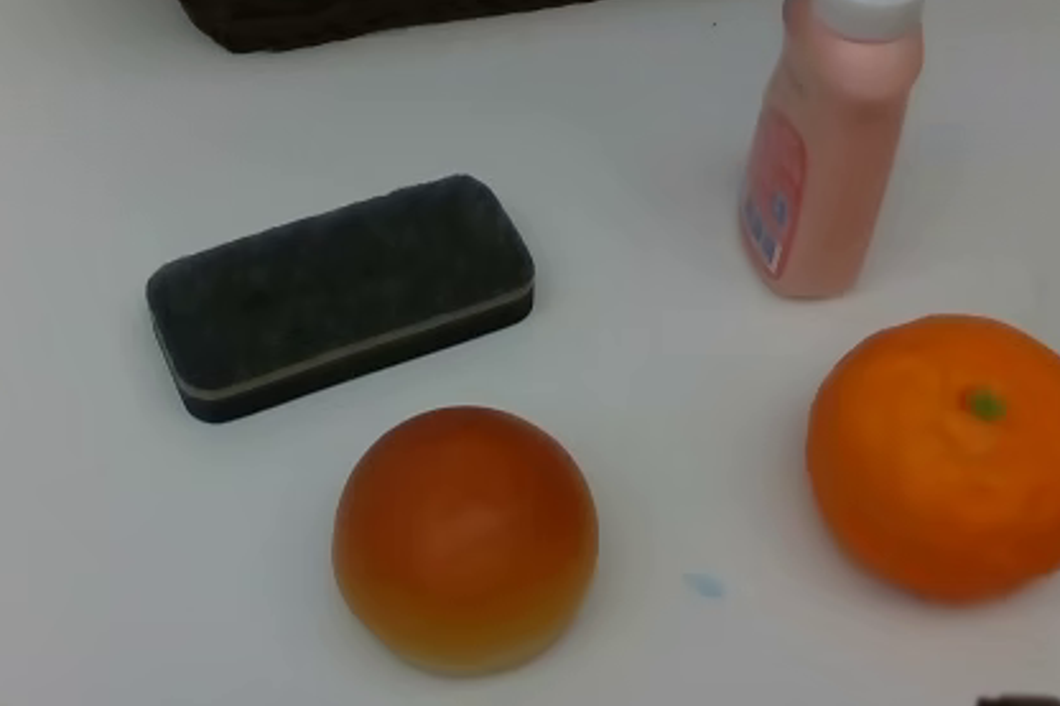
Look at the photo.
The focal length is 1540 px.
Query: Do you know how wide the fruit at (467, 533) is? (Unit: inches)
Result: About 2.4 in
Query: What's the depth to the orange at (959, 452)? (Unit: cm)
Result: About 35.1 cm
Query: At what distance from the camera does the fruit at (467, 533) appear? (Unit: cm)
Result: About 33.8 cm
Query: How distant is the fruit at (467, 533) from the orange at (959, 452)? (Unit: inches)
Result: About 4.5 in
